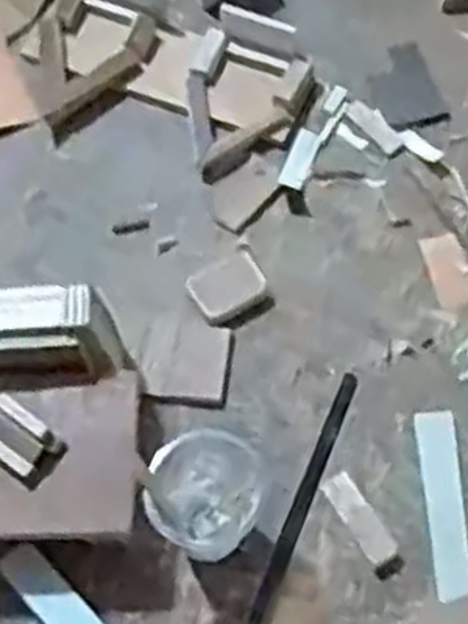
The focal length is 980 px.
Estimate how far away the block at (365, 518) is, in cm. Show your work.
Edges: (332, 475), (395, 571)
True size: about 7.8 cm
Size in the image = sqrt((395 - 332)^2 + (571 - 475)^2) = 115 px
Distance from the camera = focal length * true size / size in the image = 980 * 7.8 / 115 = 66.5 cm
